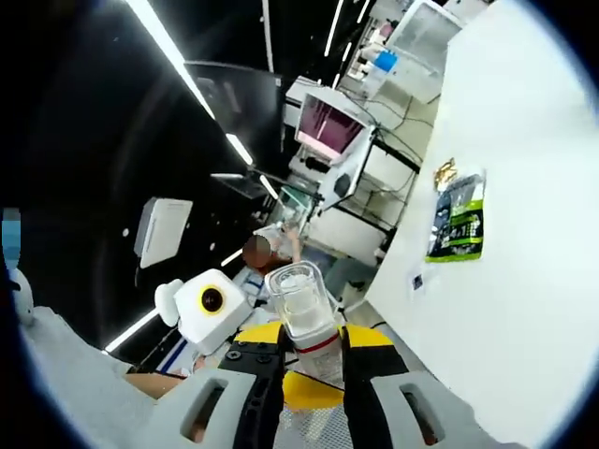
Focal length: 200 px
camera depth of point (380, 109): 2.84 m.
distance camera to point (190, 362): 3.15 m.
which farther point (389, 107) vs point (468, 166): Point (389, 107).
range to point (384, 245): 1.66 m.
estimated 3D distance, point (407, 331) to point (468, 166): 0.29 m.
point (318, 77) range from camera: 4.20 m.
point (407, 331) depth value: 0.25 m.
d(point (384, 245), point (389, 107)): 2.73 m.
